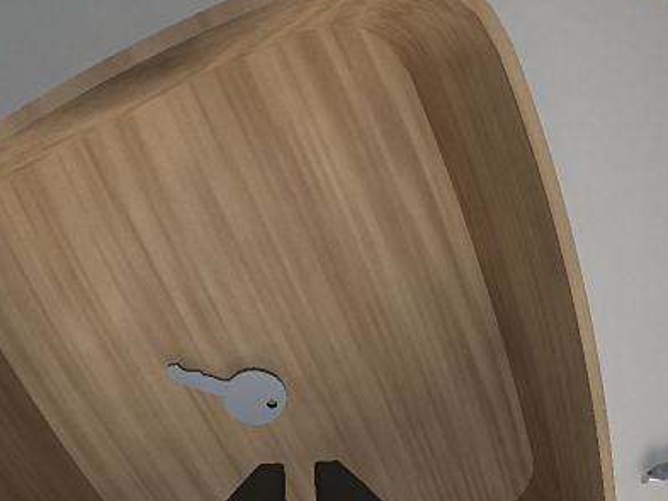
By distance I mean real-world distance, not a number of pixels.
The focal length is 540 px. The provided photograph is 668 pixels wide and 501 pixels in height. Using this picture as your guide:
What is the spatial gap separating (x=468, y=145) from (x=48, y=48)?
142mm

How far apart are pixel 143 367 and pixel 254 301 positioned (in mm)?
49

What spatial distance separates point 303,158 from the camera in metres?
0.180

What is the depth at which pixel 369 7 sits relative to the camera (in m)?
0.140

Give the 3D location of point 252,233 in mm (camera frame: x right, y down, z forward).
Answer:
(-28, -6, 183)

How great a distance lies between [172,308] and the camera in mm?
185

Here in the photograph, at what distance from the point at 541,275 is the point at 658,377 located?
146mm

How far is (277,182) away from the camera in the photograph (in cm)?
18.0

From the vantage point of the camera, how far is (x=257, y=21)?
0.378ft

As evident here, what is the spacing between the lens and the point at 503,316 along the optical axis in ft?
0.631

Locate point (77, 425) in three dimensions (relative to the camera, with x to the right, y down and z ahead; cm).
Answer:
(-10.1, 6.9, 19.1)

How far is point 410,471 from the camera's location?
0.216m

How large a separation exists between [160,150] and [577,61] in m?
0.157

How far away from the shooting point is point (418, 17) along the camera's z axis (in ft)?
0.434

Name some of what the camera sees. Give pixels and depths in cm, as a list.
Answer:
- bin (226,255): 18.4 cm
- key (238,391): 19.3 cm
